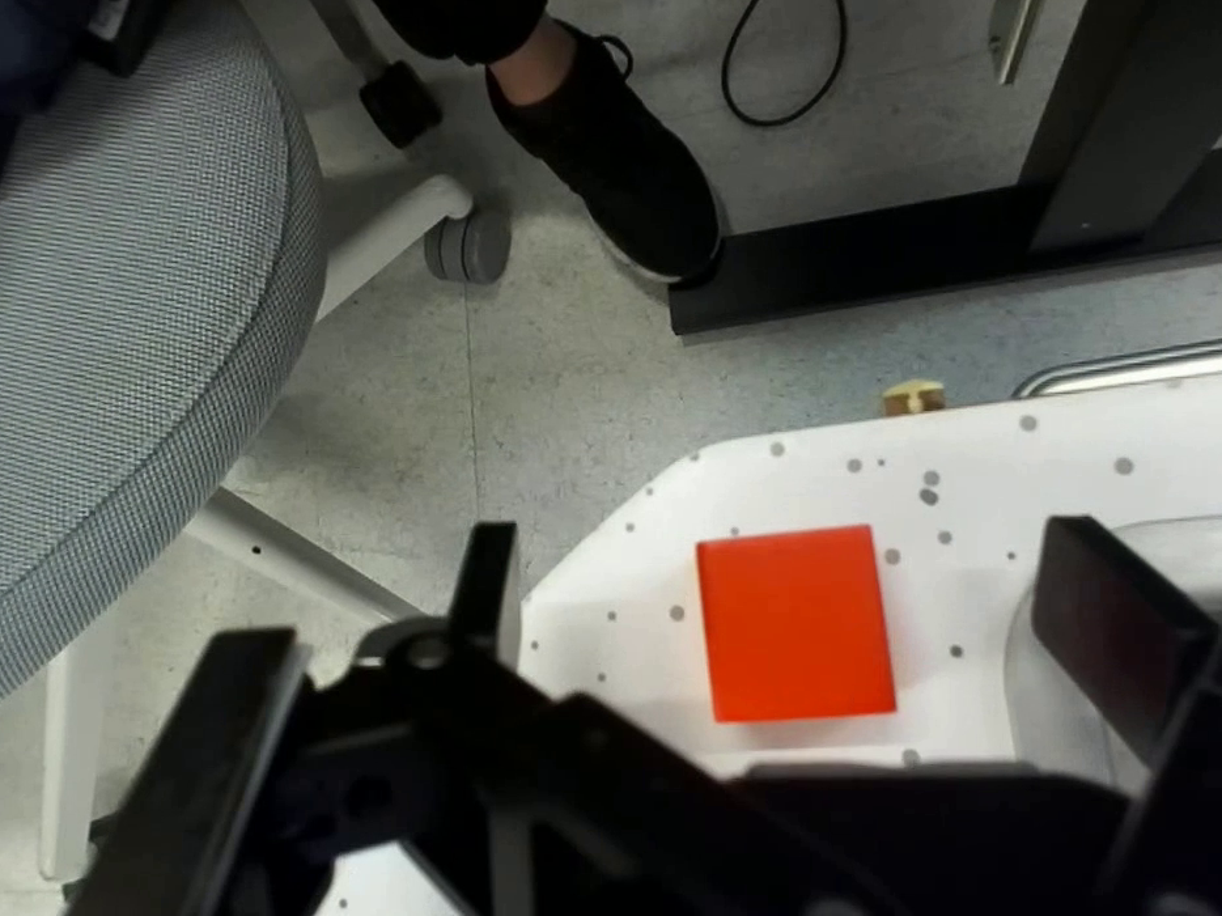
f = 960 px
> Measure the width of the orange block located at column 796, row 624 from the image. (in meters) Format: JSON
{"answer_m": 0.030}
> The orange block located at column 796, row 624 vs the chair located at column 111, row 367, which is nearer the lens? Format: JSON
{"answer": "orange block"}
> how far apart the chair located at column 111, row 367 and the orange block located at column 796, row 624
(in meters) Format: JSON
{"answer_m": 0.299}
